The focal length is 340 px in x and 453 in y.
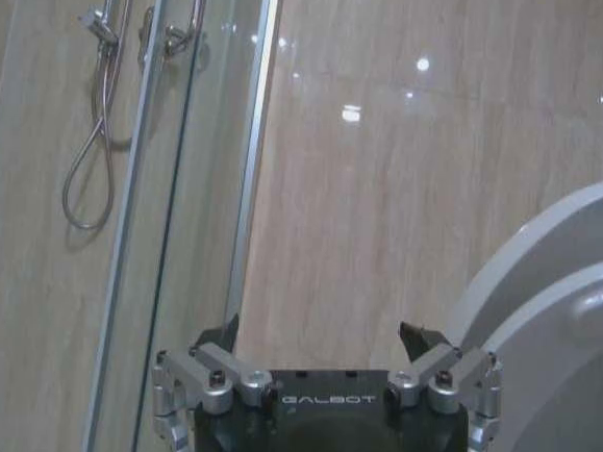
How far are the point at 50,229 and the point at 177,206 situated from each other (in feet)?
2.356

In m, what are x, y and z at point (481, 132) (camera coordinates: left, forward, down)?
(-0.488, 0.911, -0.190)

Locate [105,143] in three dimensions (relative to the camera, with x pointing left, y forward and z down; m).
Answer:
(0.582, 1.007, -0.184)

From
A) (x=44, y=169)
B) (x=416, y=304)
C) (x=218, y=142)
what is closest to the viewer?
(x=218, y=142)

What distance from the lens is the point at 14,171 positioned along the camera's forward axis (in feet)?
3.426

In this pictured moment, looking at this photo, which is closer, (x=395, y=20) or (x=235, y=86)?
(x=235, y=86)

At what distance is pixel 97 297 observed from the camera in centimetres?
96.8

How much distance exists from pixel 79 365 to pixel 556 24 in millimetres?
1500

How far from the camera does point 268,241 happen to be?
91.2 centimetres

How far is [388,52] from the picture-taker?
95.6 cm

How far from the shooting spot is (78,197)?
3.309ft

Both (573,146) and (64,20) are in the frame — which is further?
(64,20)

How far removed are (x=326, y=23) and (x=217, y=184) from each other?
1.676 feet

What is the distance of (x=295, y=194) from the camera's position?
92.6cm

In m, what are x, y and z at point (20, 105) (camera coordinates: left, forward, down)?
(0.882, 1.067, -0.282)

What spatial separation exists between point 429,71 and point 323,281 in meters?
0.531

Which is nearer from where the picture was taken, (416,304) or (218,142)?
(218,142)

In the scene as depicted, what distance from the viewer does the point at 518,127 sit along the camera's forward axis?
0.902 metres

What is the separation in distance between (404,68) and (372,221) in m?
0.343

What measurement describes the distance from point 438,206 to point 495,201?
5.87 inches

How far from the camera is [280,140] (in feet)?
3.124

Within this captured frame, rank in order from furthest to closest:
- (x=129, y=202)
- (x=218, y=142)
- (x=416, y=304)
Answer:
(x=416, y=304)
(x=218, y=142)
(x=129, y=202)

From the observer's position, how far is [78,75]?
1052mm
